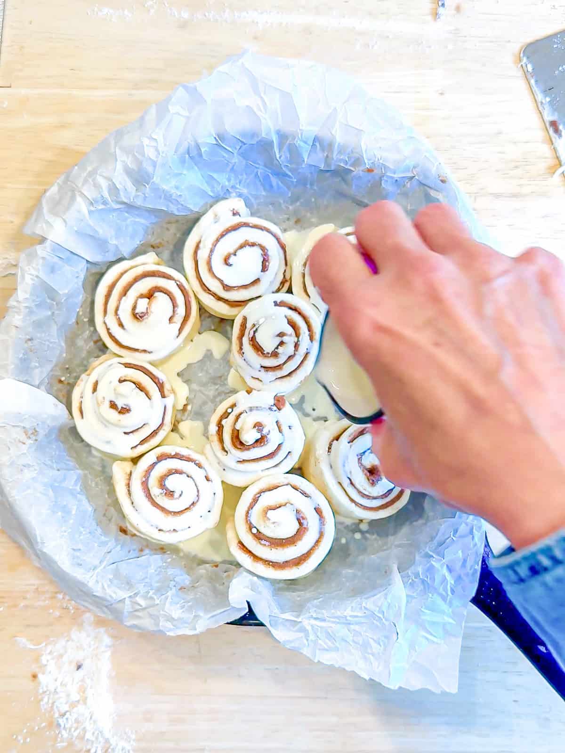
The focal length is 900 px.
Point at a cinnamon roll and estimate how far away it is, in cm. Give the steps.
Pixel: (234, 259)
Edge pixels: (233, 318), (236, 199)
Span in pixels = √((236 − 233)² + (318 − 199)²) = 119 px
Real span ≈ 6.3 cm
Distance = focal length × real span / span in pixels = 900 × 6.3 / 119 = 47.6 cm
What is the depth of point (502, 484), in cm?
31.1
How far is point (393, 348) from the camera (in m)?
0.33
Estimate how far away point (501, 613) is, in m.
0.43
